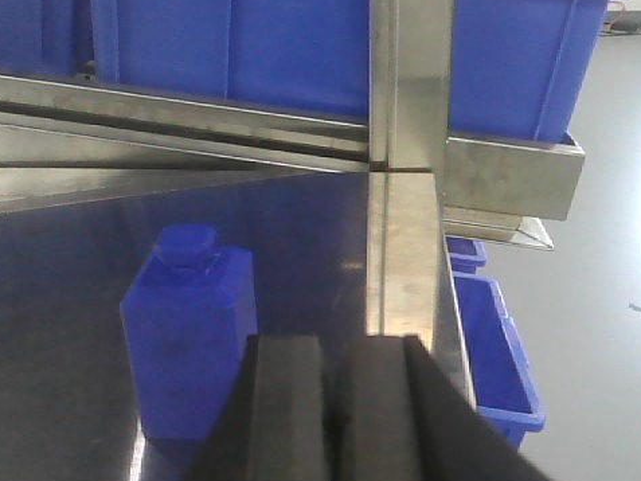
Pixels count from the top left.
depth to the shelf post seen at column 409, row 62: 0.471m
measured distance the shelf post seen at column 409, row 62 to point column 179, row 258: 0.287m
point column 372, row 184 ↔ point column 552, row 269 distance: 1.434m
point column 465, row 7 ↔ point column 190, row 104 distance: 0.248m
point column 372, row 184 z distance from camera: 0.513m
